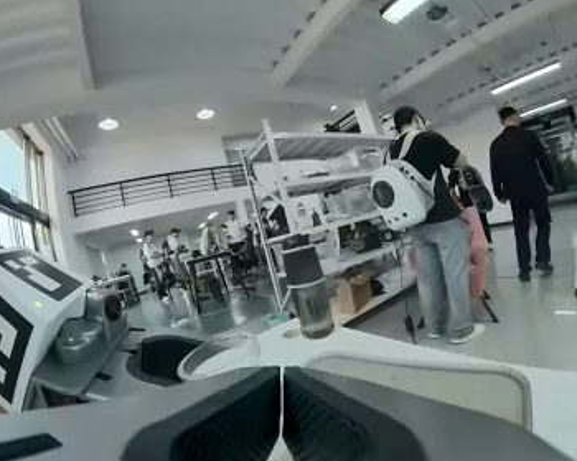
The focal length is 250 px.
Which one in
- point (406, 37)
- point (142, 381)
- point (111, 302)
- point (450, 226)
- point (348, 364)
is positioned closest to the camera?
point (142, 381)

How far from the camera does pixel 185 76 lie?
2.27 m

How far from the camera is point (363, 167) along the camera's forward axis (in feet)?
8.82

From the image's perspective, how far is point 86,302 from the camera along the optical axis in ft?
0.45

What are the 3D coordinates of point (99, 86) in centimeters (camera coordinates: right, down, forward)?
(-175.2, -137.8, 183.7)

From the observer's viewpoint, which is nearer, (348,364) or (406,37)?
(348,364)

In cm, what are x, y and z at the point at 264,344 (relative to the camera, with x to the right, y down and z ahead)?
(-6.2, 29.8, 60.7)

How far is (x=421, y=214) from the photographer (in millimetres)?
1450

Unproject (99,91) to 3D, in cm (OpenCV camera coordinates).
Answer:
(-173.8, -132.0, 183.4)

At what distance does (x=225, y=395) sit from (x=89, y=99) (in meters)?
2.82

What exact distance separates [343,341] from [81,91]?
2760 millimetres

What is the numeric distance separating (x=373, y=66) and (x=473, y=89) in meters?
2.70

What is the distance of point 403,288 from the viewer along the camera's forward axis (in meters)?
2.60

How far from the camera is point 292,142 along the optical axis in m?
2.31

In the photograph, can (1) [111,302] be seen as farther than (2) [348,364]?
No

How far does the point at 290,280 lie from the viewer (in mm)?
580

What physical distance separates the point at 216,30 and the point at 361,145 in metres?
1.97

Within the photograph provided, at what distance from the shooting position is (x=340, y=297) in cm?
224.0

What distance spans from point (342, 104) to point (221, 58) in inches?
74.45

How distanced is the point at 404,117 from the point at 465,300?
4.437 ft

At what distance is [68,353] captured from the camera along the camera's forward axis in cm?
10.4

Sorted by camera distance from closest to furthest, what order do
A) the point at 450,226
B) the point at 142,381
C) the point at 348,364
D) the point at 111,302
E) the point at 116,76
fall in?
the point at 142,381 → the point at 111,302 → the point at 348,364 → the point at 450,226 → the point at 116,76

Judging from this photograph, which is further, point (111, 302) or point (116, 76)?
point (116, 76)
